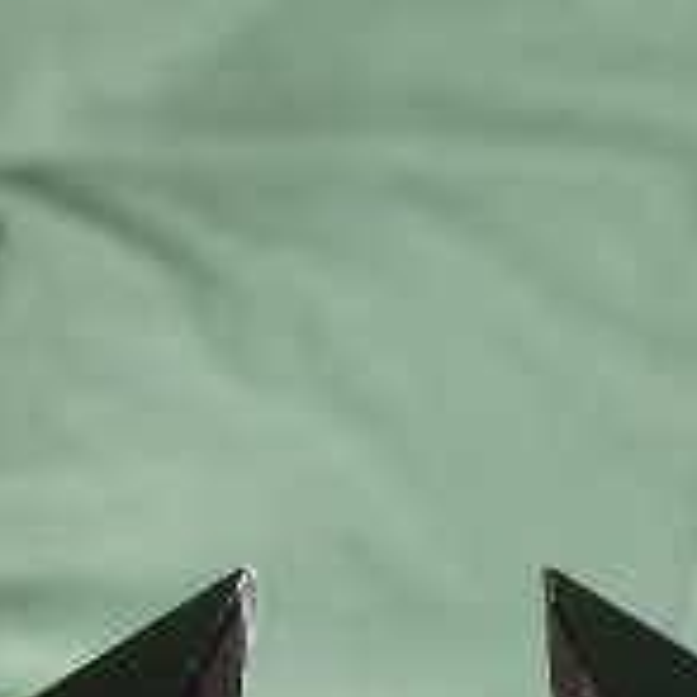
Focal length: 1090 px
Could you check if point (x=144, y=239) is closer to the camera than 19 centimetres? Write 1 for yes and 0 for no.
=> 0
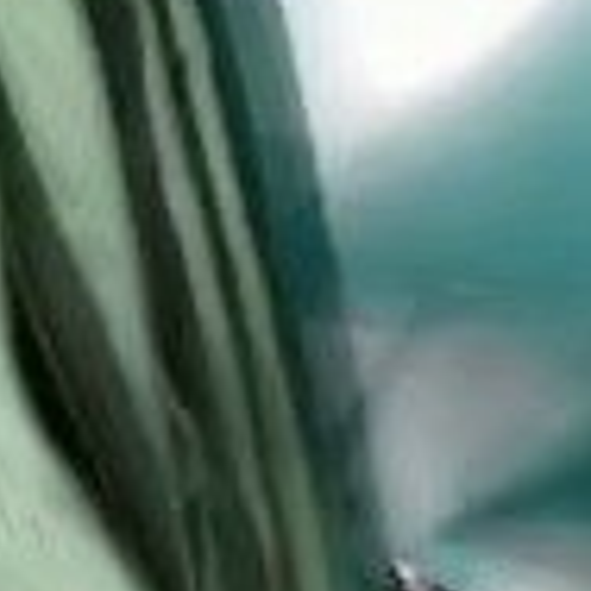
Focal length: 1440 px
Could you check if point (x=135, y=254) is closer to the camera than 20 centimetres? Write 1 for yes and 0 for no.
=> 1
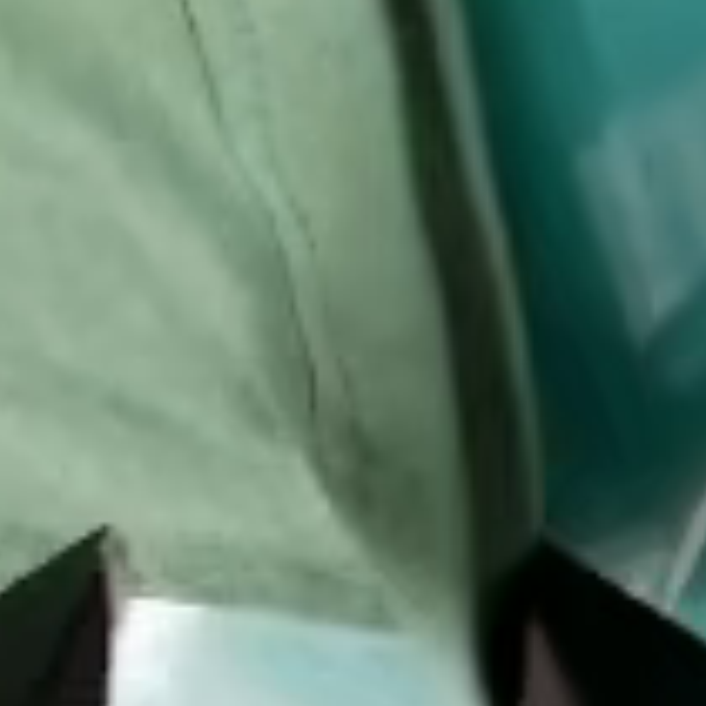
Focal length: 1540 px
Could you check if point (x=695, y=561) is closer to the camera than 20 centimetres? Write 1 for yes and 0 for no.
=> 1
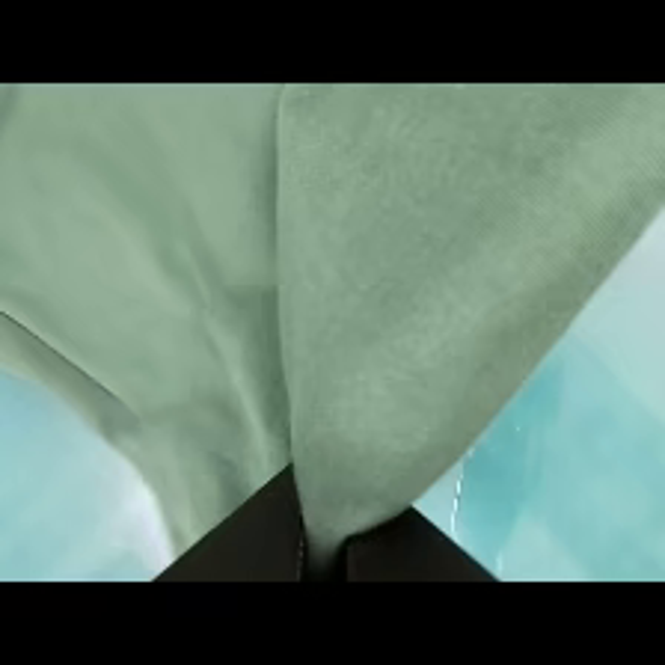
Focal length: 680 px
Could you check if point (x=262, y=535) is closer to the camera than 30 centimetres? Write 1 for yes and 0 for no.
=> 1
